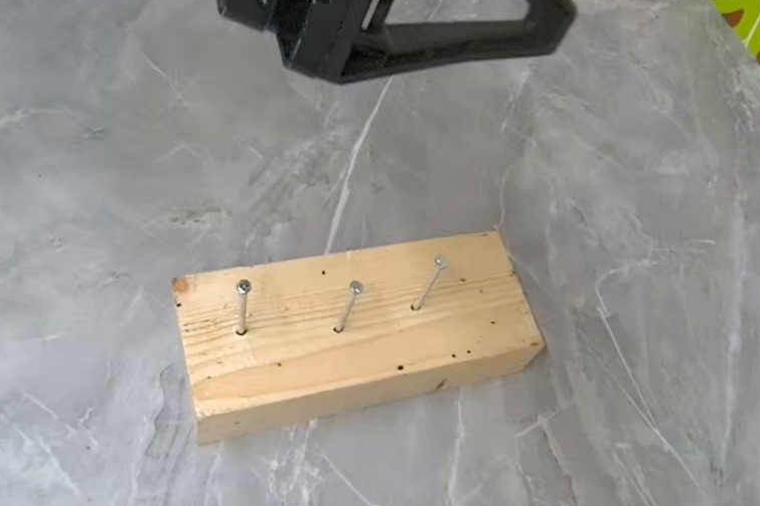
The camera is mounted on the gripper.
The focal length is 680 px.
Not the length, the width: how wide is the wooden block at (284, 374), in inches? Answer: Approx. 3.3 in.
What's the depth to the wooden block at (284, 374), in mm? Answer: Approx. 355 mm.
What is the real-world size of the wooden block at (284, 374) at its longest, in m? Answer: Approx. 0.199 m.
